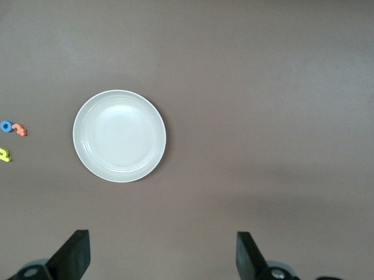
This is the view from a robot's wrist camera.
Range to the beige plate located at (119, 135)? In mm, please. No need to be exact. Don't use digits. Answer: five hundred forty-six millimetres
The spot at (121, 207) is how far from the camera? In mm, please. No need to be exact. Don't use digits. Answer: five hundred seventy-seven millimetres
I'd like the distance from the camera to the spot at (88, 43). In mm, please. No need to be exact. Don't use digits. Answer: five hundred twenty-one millimetres
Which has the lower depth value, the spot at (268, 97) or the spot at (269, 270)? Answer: the spot at (269, 270)
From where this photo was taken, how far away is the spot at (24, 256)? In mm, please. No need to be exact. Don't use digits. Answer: five hundred ninety-eight millimetres
